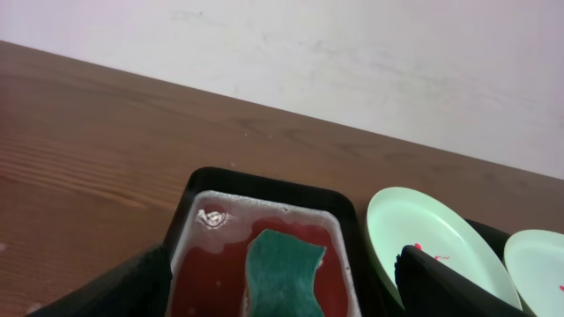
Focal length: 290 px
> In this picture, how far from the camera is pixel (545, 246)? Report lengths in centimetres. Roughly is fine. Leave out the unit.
39
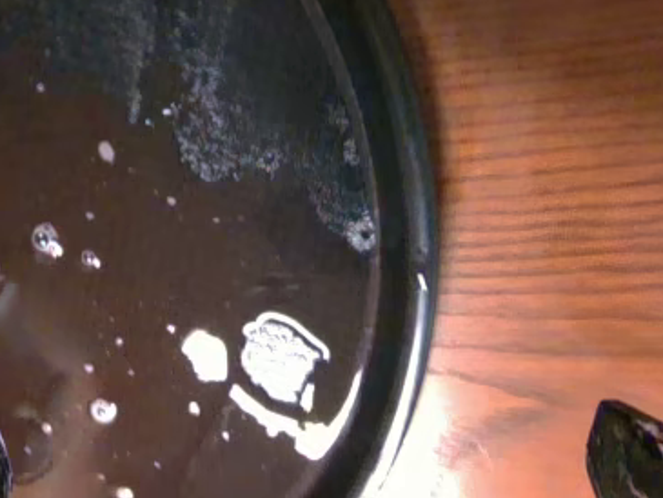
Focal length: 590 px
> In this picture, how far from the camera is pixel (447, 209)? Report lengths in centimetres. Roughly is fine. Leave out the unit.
18
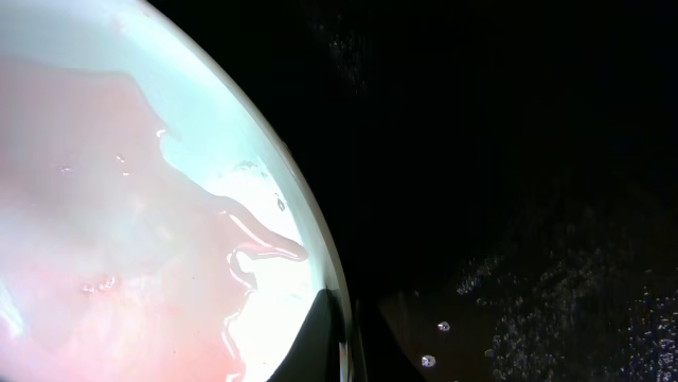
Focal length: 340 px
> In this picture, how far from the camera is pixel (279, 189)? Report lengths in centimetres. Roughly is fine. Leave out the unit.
9
